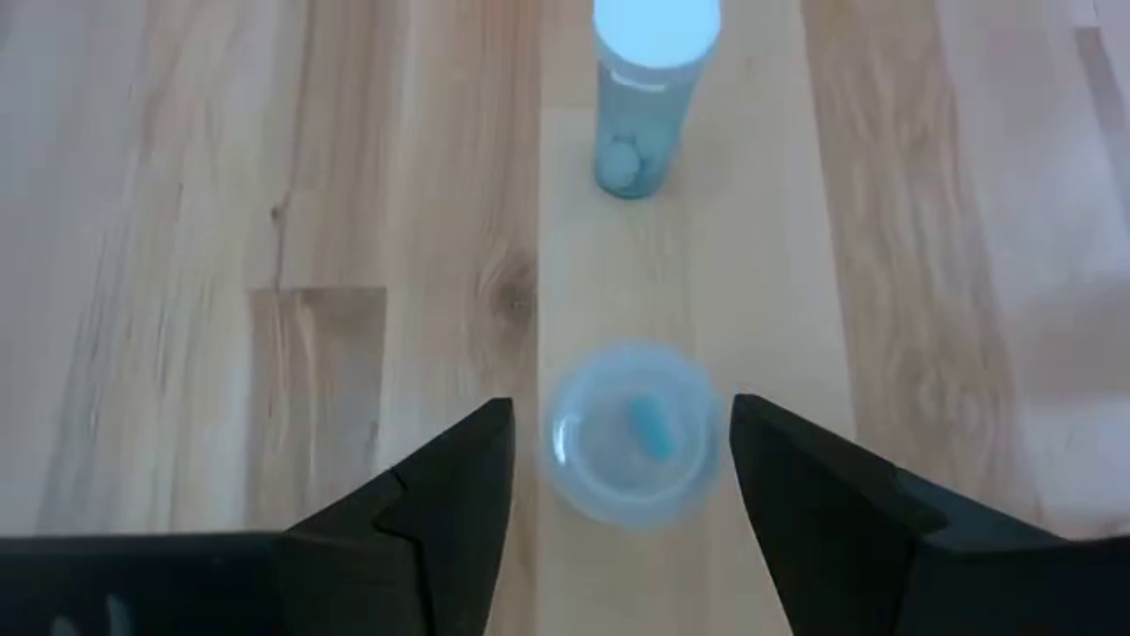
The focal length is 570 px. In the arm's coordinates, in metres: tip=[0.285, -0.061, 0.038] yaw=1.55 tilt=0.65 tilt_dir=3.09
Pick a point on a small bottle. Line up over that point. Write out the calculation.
Small bottle: pixel (657, 34)
Going straight down, the gripper lands at: (605, 446)
Offset right in the image ≈ 0.007 m
Offset up in the image ≈ 0.076 m
Image right, in the arm's axes = (cos(yaw), sin(yaw)) = (cos(1.55), sin(1.55)) = (0.021, 1.000)
Image up, in the arm's axes = (-sin(yaw), cos(yaw)) = (-1.000, 0.021)
Move = offset right × image right + offset up × image up = 0.007 × (0.021, 1.000) + 0.076 × (-1.000, 0.021) = (-0.076, 0.009) m
Goal = tip + move = (0.285, -0.061) + (-0.076, 0.009) = (0.209, -0.052) m
Length of the move = √((-0.076)² + 0.009²) = 0.077 m
Lined up already (within 0.02 m)? 0.077 ≥ 0.02, so no
